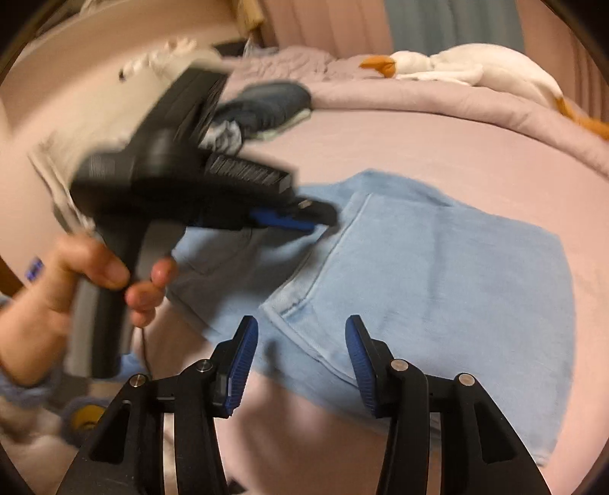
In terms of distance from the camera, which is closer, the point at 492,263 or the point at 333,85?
the point at 492,263

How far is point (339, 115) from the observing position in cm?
50.0

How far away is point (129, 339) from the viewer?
10.1cm

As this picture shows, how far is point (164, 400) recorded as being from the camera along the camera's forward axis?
5.6 centimetres

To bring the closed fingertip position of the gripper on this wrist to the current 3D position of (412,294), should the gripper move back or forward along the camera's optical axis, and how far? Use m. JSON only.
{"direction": "forward", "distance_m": 0.026}

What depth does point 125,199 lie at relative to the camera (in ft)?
0.245

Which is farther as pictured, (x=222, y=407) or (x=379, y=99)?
(x=379, y=99)

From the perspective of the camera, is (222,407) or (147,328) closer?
(222,407)

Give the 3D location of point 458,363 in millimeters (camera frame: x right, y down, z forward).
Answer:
(99, 67, 116)

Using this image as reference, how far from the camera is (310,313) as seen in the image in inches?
6.50

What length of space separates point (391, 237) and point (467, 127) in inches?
15.36

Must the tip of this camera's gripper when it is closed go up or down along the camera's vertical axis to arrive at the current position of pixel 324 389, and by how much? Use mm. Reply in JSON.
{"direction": "down", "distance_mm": 46}

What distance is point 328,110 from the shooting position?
53.2 cm

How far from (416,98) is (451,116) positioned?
0.089 m

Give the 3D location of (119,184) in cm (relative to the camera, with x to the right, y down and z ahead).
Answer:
(-7.2, -2.9, 6.7)

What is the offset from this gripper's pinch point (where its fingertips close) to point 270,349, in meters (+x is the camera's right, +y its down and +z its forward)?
(-0.025, 0.028, 0.027)

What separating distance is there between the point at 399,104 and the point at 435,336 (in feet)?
1.662

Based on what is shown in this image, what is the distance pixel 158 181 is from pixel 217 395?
0.260ft

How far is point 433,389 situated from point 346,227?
0.161m

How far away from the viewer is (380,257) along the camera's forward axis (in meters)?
0.181

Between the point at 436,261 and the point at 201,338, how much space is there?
0.206 metres

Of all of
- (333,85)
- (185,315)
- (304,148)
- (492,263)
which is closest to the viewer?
(492,263)

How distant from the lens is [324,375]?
5.35 inches

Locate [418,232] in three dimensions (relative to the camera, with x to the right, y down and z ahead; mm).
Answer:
(99, -23, 186)

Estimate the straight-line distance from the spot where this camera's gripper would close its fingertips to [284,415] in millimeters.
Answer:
67

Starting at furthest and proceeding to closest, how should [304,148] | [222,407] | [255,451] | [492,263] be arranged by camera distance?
[304,148] → [492,263] → [255,451] → [222,407]

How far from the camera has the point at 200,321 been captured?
19.2cm
